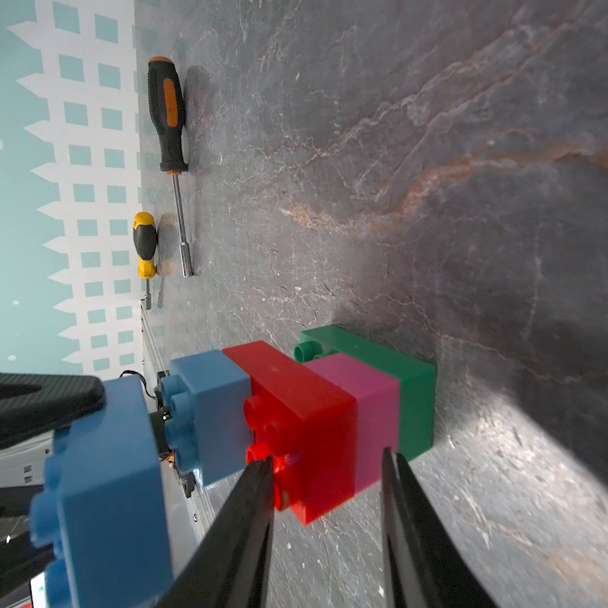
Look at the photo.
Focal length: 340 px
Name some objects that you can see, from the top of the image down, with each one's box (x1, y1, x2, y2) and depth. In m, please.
1. yellow black screwdriver: [148, 56, 192, 277]; 0.320 m
2. yellow black screwdriver: [133, 212, 158, 310]; 0.496 m
3. green toy block: [294, 325, 436, 459]; 0.118 m
4. red toy block: [222, 341, 357, 525]; 0.095 m
5. pink toy block: [305, 353, 400, 493]; 0.108 m

